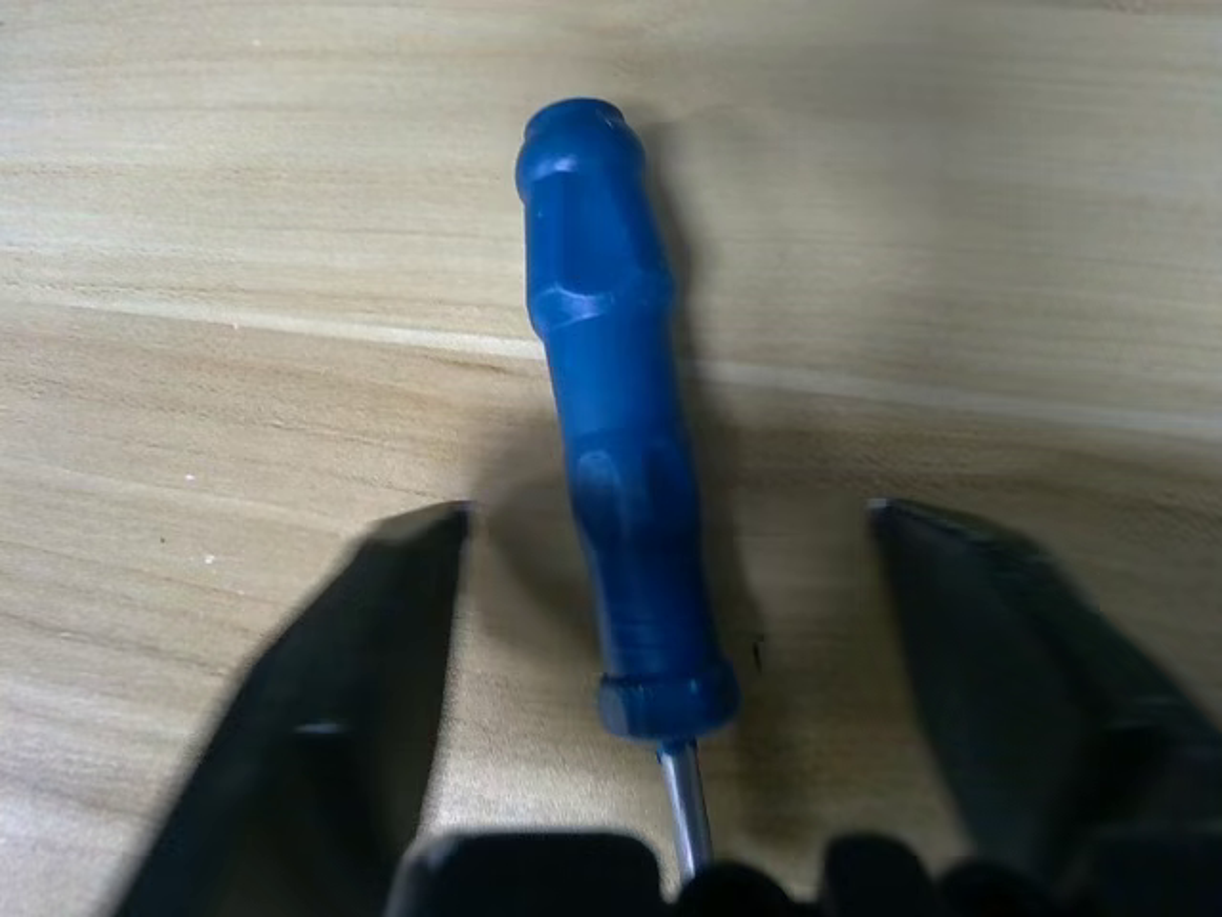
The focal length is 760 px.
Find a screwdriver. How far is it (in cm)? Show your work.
Position in the image: (623, 490)
Opposite edges: (569, 500), (696, 476)
Size in pixels = √((696 - 569)² + (500 - 476)²) = 129 px
Physical size ≈ 1.8 cm
Distance = focal length · physical size / size in pixels = 760 · 1.8 / 129 = 10.6 cm
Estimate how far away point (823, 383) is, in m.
0.12
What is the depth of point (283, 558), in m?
0.12
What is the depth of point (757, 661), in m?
0.11
